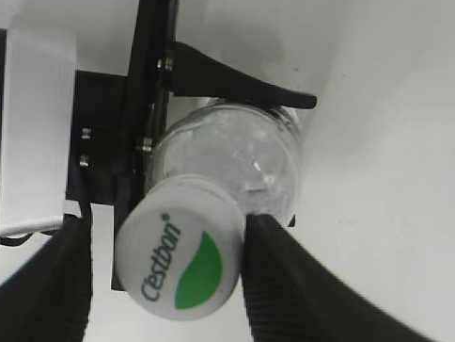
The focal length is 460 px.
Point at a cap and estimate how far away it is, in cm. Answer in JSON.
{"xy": [180, 243], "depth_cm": 10.9}
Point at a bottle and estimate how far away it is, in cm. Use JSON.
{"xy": [225, 165], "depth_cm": 16.7}
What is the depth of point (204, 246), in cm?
10.8
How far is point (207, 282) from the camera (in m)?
0.109
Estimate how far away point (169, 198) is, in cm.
11.1
